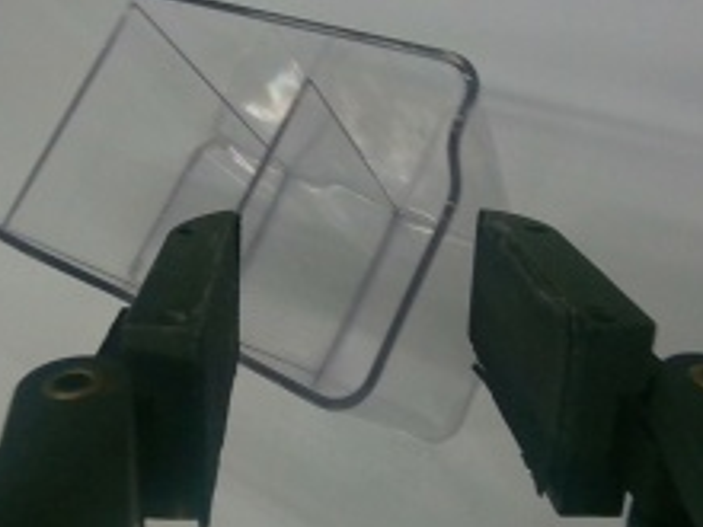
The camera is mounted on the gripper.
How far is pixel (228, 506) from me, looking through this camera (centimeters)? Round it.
21 centimeters
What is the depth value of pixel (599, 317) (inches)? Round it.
3 inches
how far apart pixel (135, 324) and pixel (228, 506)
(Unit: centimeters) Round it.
15 centimeters
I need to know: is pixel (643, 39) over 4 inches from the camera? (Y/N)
Y
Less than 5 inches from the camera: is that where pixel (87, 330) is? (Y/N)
N
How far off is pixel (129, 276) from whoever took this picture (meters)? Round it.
0.25 meters
